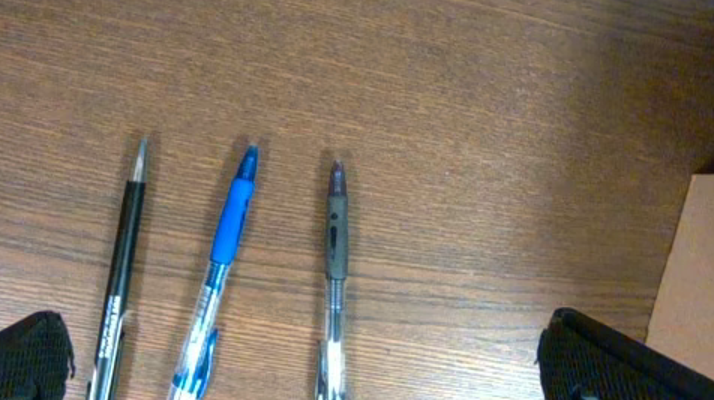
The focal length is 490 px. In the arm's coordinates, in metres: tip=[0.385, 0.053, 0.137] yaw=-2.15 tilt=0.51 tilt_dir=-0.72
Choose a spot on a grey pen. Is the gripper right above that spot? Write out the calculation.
Grey pen: pixel (330, 379)
Where the gripper would land: (288, 246)
Error right in the image ≈ 0.020 m
Error up in the image ≈ -0.063 m
Image right, in the arm's axes = (cos(yaw), sin(yaw)) = (cos(-2.15), sin(-2.15)) = (-0.547, -0.837)
Image up, in the arm's axes = (-sin(yaw), cos(yaw)) = (0.837, -0.547)
Move = error right × image right + error up × image up = 0.020 × (-0.547, -0.837) + (-0.063) × (0.837, -0.547) = (-0.064, 0.018) m
Target = tip + move = (0.385, 0.053) + (-0.064, 0.018) = (0.321, 0.071) m
Distance to move = √((-0.064)² + 0.018²) = 0.066 m
Lined up (within 0.02 m)? 0.066 ≥ 0.02, so no
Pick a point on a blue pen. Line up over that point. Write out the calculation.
Blue pen: pixel (194, 370)
Where the gripper would land: (288, 246)
Error right in the image ≈ -0.044 m
Error up in the image ≈ -0.056 m
Image right, in the arm's axes = (cos(yaw), sin(yaw)) = (cos(-2.15), sin(-2.15)) = (-0.547, -0.837)
Image up, in the arm's axes = (-sin(yaw), cos(yaw)) = (0.837, -0.547)
Move = error right × image right + error up × image up = -0.044 × (-0.547, -0.837) + (-0.056) × (0.837, -0.547) = (-0.023, 0.067) m
Target = tip + move = (0.385, 0.053) + (-0.023, 0.067) = (0.362, 0.120) m
Distance to move = √((-0.023)² + 0.067²) = 0.071 m
Lined up to begin with (within 0.02 m)? 0.071 ≥ 0.02, so no
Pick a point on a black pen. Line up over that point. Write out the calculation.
Black pen: pixel (99, 393)
Where the gripper would land: (288, 246)
Error right in the image ≈ -0.086 m
Error up in the image ≈ -0.066 m
Image right, in the arm's axes = (cos(yaw), sin(yaw)) = (cos(-2.15), sin(-2.15)) = (-0.547, -0.837)
Image up, in the arm's axes = (-sin(yaw), cos(yaw)) = (0.837, -0.547)
Move = error right × image right + error up × image up = -0.086 × (-0.547, -0.837) + (-0.066) × (0.837, -0.547) = (-0.008, 0.108) m
Target = tip + move = (0.385, 0.053) + (-0.008, 0.108) = (0.377, 0.161) m
Distance to move = √((-0.008)² + 0.108²) = 0.108 m
Lined up to begin with (within 0.02 m)? 0.108 ≥ 0.02, so no
